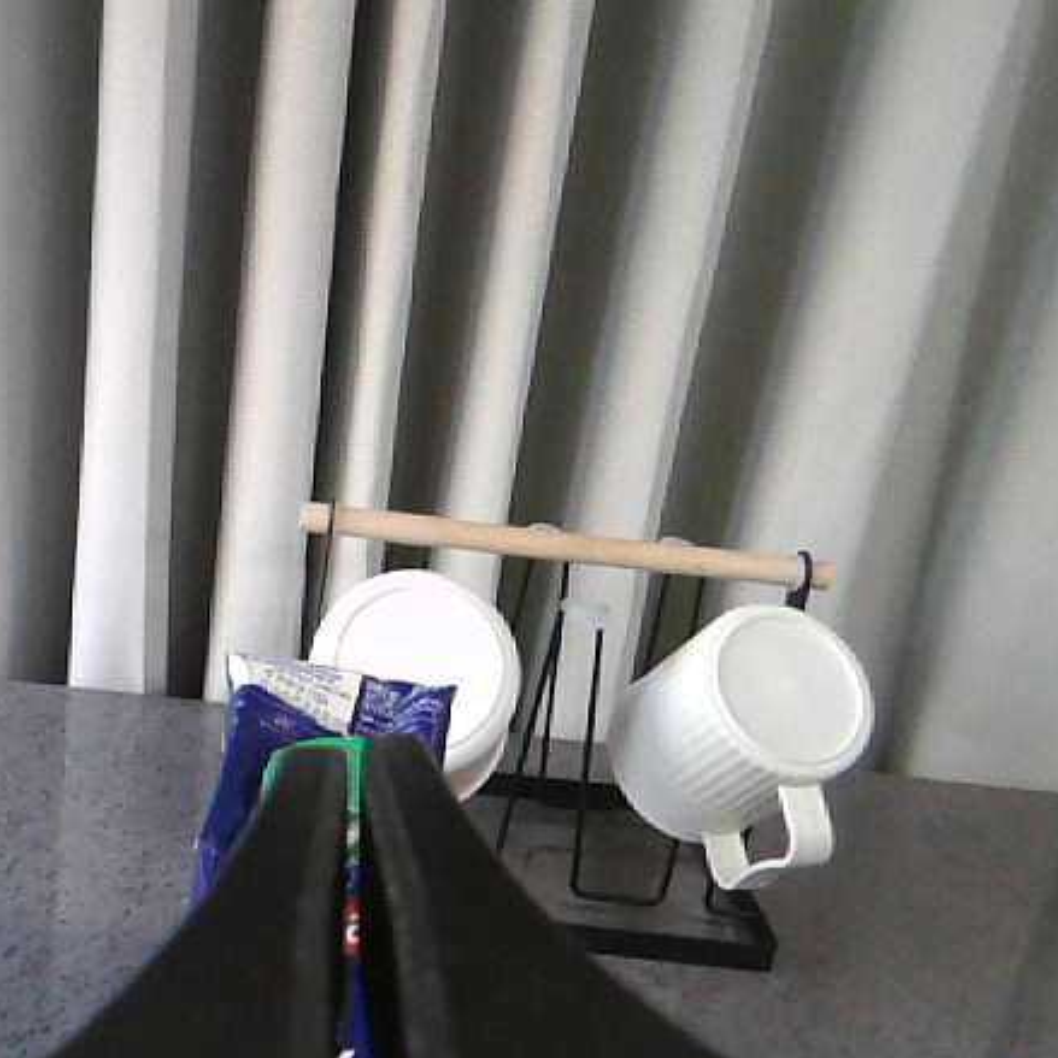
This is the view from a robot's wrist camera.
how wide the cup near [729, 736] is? Approximately 11.5 cm
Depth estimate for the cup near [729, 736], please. Approximately 46.9 cm
